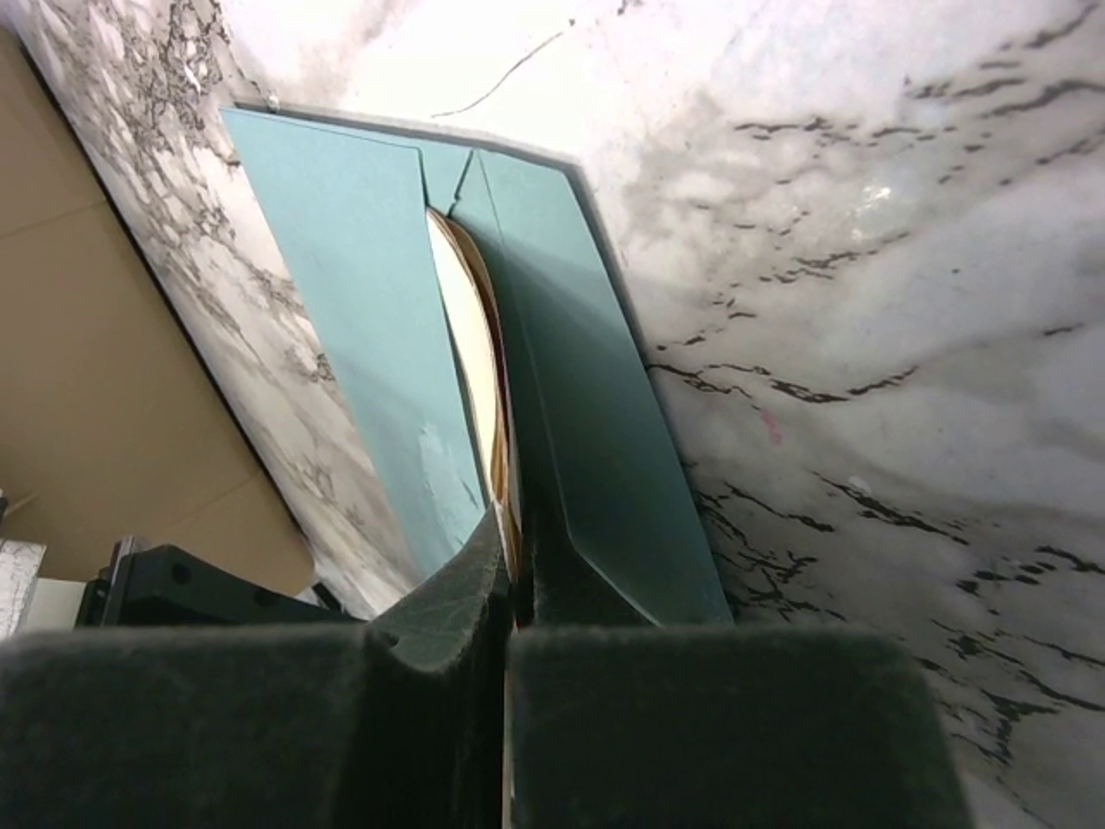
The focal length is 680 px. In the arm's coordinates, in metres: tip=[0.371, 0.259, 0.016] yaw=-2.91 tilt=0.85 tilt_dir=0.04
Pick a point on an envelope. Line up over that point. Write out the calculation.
Envelope: at (347, 194)
Where the gripper would land: (542, 500)
Error right in the picture ≈ -0.057 m
Error up in the picture ≈ 0.054 m
Picture right, in the arm's axes = (cos(yaw), sin(yaw)) = (cos(-2.91), sin(-2.91)) = (-0.973, -0.230)
Picture up, in the arm's axes = (-sin(yaw), cos(yaw)) = (0.230, -0.973)
Move = error right × picture right + error up × picture up = -0.057 × (-0.973, -0.230) + 0.054 × (0.230, -0.973) = (0.068, -0.039) m
New position = tip + move = (0.371, 0.259) + (0.068, -0.039) = (0.439, 0.220) m
Length of the move = √(0.068² + (-0.039)²) = 0.078 m
Lined up already (within 0.02 m)? 0.078 ≥ 0.02, so no
